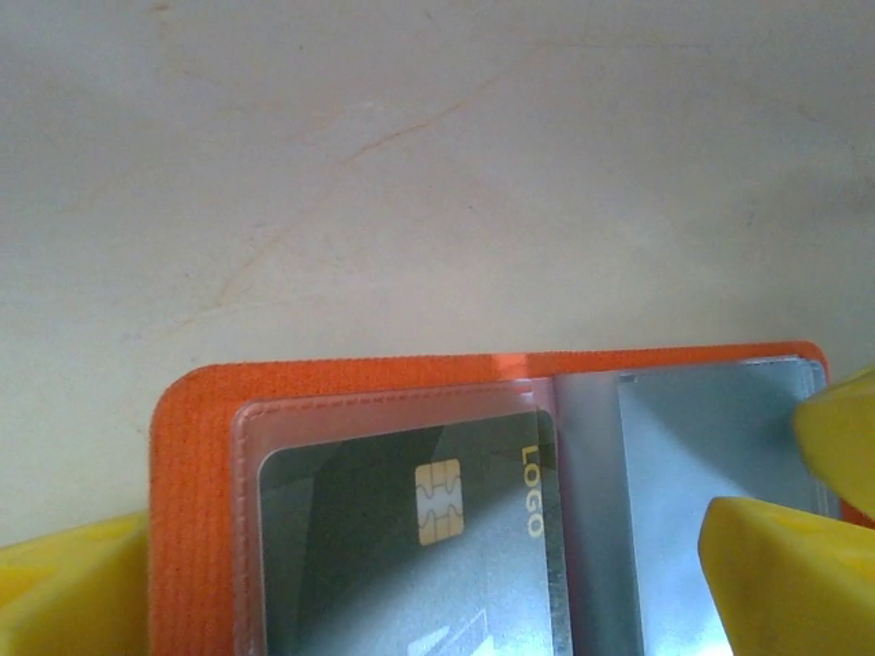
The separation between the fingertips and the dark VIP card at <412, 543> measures 20 millimetres.
